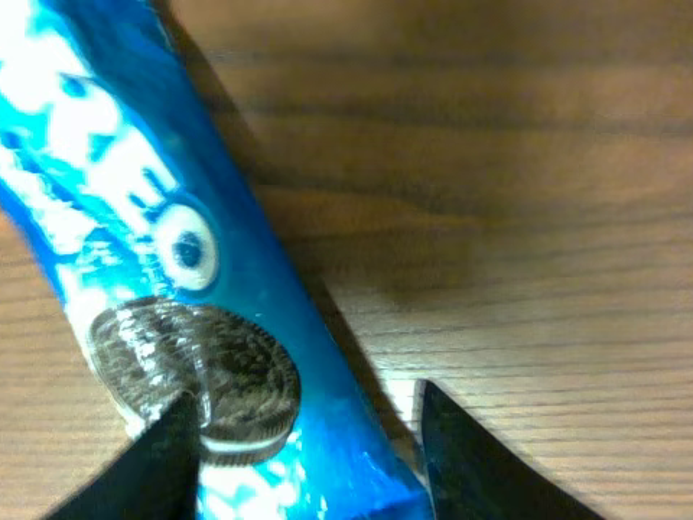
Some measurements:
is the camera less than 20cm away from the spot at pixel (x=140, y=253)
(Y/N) Y
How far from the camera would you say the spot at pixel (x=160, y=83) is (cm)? Somewhere near 9.6cm.
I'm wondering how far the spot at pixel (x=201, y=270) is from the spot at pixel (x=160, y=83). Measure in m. Around 0.041m.
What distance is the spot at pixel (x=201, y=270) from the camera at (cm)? Approximately 9.3cm.
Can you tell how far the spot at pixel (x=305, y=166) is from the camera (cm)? 11.5cm.
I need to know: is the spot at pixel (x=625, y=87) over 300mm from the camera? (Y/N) N
